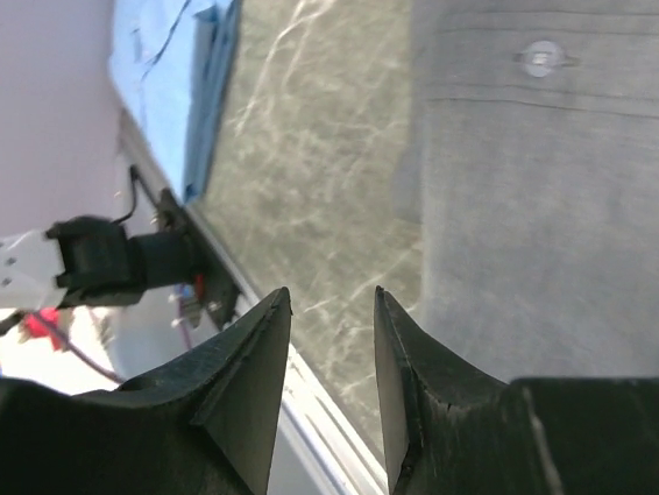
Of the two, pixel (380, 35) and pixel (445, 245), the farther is pixel (380, 35).
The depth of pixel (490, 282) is 16.9 cm.
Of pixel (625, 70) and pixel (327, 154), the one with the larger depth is pixel (327, 154).
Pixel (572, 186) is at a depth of 15.0 cm.
